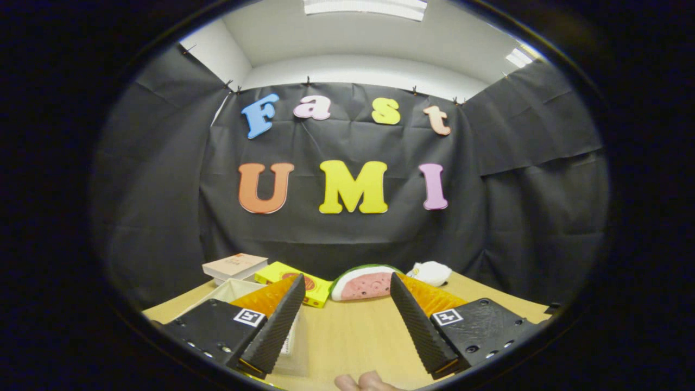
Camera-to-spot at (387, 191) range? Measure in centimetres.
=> 95.1
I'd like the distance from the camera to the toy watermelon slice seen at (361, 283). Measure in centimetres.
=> 52.9
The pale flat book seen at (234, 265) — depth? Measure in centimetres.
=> 52.5
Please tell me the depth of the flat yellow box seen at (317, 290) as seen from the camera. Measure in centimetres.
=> 51.5
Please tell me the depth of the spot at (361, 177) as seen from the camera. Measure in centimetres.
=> 94.5
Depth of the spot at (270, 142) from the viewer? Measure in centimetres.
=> 91.8
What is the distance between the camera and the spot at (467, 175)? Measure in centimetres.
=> 97.6
